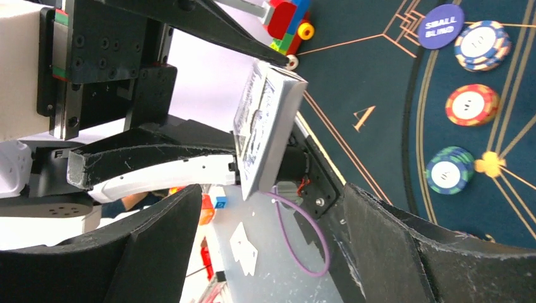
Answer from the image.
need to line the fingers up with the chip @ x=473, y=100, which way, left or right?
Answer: Right.
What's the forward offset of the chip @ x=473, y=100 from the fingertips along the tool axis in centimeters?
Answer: 13.5 centimetres.
